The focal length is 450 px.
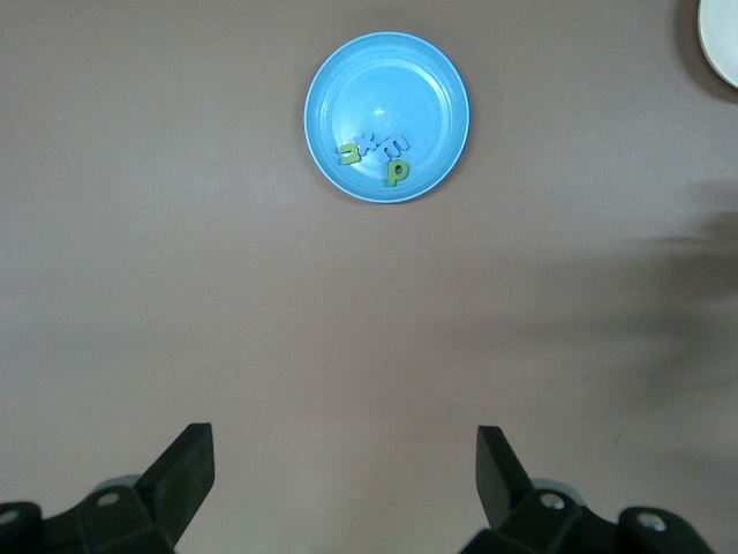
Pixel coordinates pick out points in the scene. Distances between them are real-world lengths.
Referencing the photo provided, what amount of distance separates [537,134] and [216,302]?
475 mm

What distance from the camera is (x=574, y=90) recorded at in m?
0.543

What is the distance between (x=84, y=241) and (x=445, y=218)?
49.4cm

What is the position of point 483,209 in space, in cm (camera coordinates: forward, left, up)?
(57.2, -14.2, 9.3)

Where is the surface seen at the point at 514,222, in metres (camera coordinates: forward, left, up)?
(0.572, -0.182, 0.077)

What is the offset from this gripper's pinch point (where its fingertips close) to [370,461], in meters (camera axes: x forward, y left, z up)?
(0.472, -0.008, -0.193)

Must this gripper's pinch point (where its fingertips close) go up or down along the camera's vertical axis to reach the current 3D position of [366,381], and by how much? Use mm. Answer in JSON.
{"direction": "down", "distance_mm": 75}

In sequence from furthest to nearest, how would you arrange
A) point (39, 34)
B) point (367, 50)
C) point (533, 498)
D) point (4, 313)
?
point (4, 313)
point (39, 34)
point (367, 50)
point (533, 498)

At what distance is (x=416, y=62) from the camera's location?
1.763ft

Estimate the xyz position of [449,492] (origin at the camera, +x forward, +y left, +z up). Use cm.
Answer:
(63.6, -10.9, -30.1)

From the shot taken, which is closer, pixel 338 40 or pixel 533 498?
pixel 533 498

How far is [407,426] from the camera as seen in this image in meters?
0.625

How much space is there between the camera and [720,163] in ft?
1.791

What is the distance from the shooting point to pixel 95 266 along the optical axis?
617 millimetres

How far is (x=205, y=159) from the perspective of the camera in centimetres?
58.4

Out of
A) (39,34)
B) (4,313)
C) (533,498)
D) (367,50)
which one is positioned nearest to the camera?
(533,498)

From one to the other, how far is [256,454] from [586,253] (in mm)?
533

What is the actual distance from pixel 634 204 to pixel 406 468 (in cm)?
46.5

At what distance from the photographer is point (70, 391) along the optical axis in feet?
2.131

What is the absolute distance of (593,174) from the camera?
55.7 cm

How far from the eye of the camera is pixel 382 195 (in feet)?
1.831

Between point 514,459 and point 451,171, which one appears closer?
point 514,459

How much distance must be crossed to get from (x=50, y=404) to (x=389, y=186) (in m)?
0.589

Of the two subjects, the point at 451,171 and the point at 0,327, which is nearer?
the point at 451,171

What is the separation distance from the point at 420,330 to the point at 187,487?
487mm

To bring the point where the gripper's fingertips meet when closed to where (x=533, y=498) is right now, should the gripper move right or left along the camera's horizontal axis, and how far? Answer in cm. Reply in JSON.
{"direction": "right", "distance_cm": 4.9}

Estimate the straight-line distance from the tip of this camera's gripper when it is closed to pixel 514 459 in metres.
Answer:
0.065
